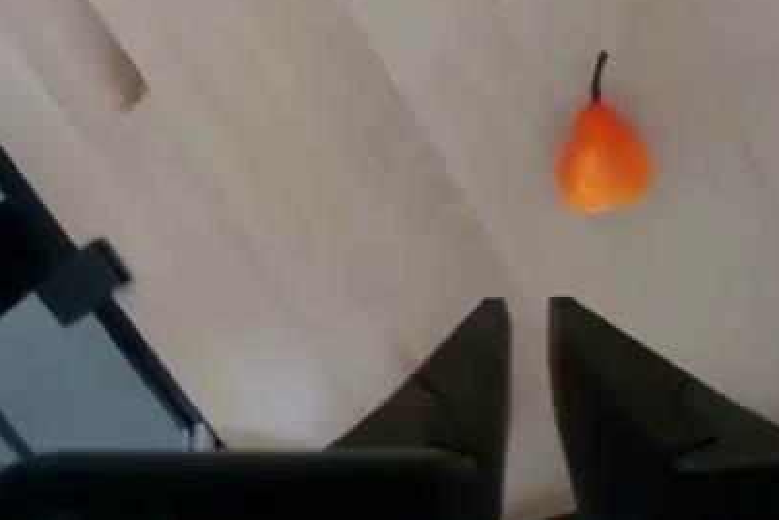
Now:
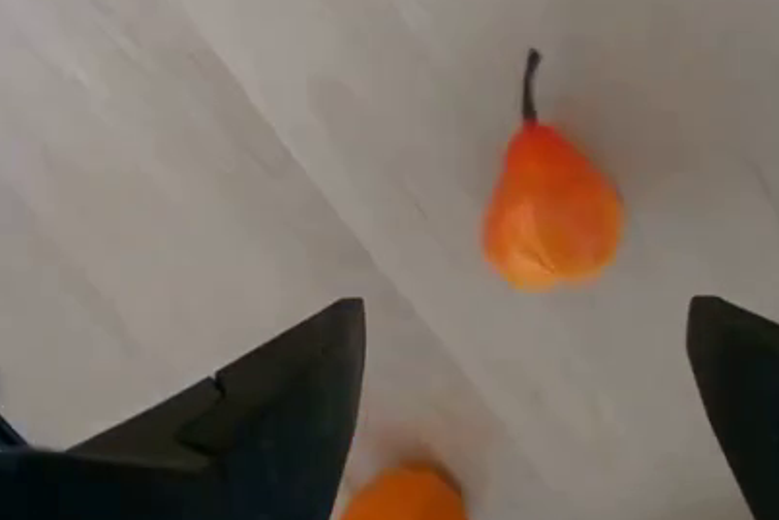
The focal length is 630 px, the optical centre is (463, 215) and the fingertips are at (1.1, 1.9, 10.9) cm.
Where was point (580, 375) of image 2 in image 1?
[610, 289]
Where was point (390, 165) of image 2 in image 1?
[486, 125]
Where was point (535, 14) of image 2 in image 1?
[604, 29]
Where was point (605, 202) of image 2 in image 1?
[644, 156]
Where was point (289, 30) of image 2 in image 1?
[424, 24]
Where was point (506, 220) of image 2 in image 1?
[578, 162]
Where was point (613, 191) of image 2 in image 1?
[648, 151]
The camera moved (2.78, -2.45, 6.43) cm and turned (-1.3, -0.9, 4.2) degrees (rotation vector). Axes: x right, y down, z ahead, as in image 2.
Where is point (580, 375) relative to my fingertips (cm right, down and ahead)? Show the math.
In image 1: (610, 289)
Lens distortion: small
Without the rotation = (610, 289) rotated by (1.3, 0.9, -4.2) degrees = (625, 263)
Disparity in y = 263 - 375 = -112 px
Pixels from centre = 263 - 215 = 48 px
Depth = (focal length * move down - pixels from centre * move ahead) / disparity = (630 * (-2.45) - 48 * 6.43) / (-112) = (-1543.5 - 308.64) / (-112) = -1852.14 / (-112) = 16.5 cm
Right of the camera = (x - centre x) * depth / focal length = (580 - 463) * 16.5 / 630 = 3.1 cm
Down from the camera = (y - centre y) * depth / focal length = (375 - 215) * 16.5 / 630 = 4.2 cm
From the fingertips = (right, down, depth) - fingertips = (3.1, 4.2, 16.5) - (1.1, 1.9, 10.9) = (2.0, 2.3, 5.6) cm
Is that point where the fingertips would close? no
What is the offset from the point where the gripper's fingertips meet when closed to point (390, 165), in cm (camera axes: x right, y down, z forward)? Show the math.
In image 1: (486, 125)
Lens distortion: small
Without the rotation = (486, 125) rotated by (1.3, 0.9, -4.2) degrees = (489, 109)
Disparity in x = 489 - 390 = 99 px
Pixels from centre = 489 - 463 = 26 px
Depth = (focal length * move right - pixels from centre * move ahead) / disparity = (630 * 2.78 - 26 * 6.43) / 99 = (1751.4 - 167.18) / 99 = 1584.22 / 99 = 16.0 cm
Right of the camera = (x - centre x) * depth / focal length = (390 - 463) * 16.0 / 630 = -1.9 cm
Down from the camera = (y - centre y) * depth / focal length = (165 - 215) * 16.0 / 630 = -1.3 cm
From the fingertips = (right, down, depth) - fingertips = (-1.9, -1.3, 16.0) - (1.1, 1.9, 10.9) = (-3.0, -3.2, 5.1) cm
Is that point where the fingertips would close? no
